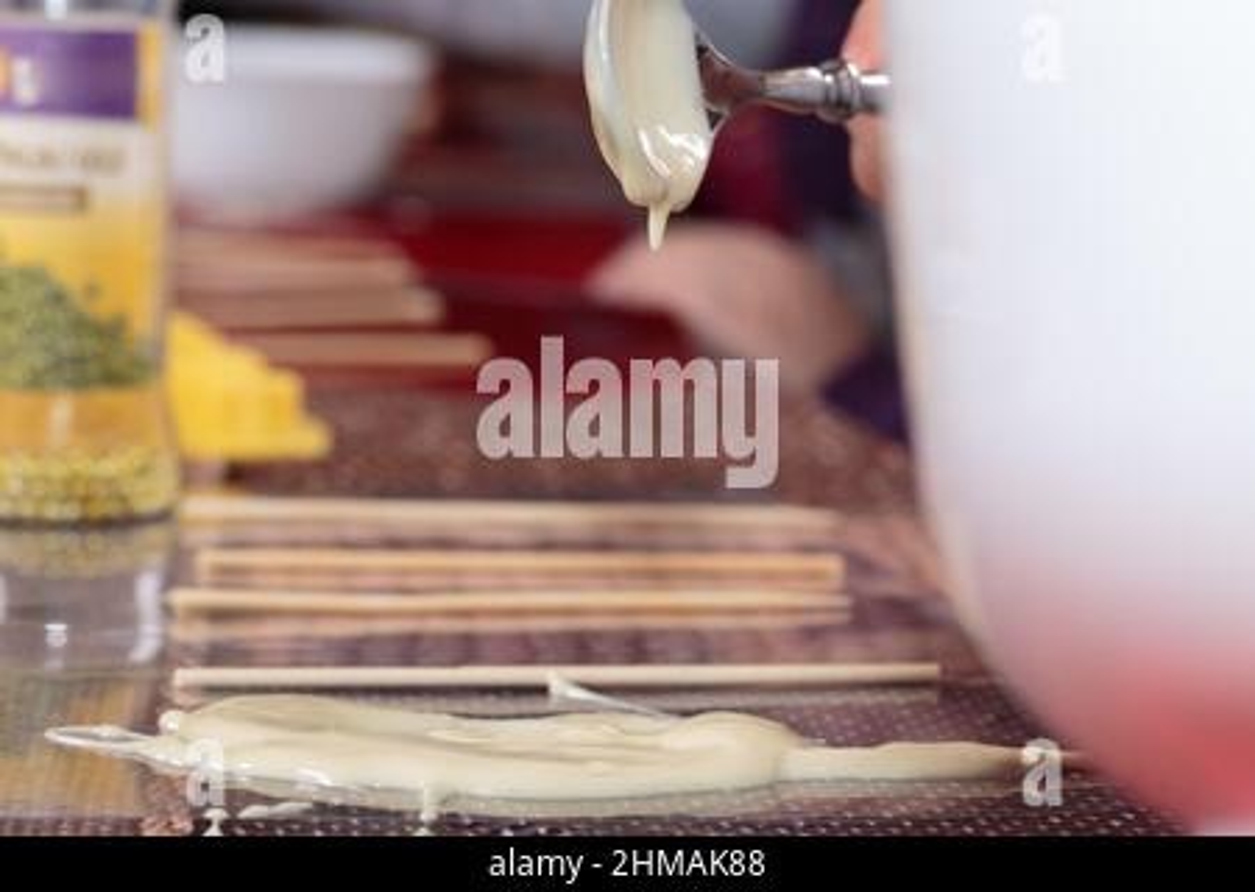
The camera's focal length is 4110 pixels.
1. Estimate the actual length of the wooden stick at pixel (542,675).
19.1 centimeters
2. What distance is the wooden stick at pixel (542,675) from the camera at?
101.6 centimeters
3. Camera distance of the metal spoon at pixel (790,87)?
97.6 centimeters
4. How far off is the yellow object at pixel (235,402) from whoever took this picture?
135.4 centimeters
